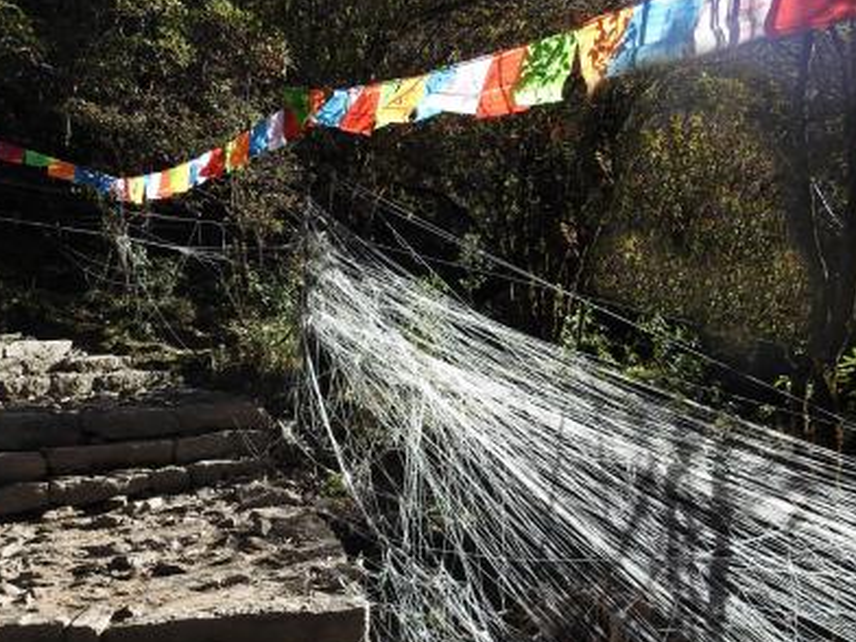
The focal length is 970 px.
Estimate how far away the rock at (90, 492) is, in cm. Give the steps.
Opposite edges: (48, 492), (122, 490)
Actual span ≈ 36.2 cm
Span in the image = √((122 - 48)² + (492 - 490)²) = 74 px
Depth = focal length · actual span / span in the image = 970 · 36.2 / 74 = 474.5 cm
